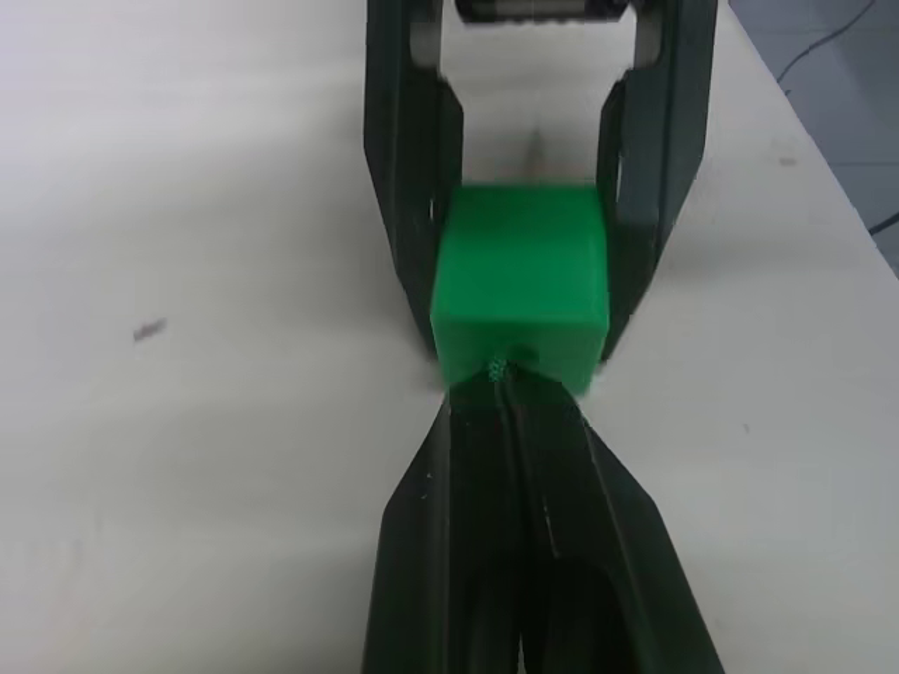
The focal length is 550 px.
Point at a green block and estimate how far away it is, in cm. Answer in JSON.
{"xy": [520, 298], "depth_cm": 8.7}
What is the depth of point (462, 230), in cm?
9.4
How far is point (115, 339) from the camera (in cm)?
12.1
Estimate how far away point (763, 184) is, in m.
0.133
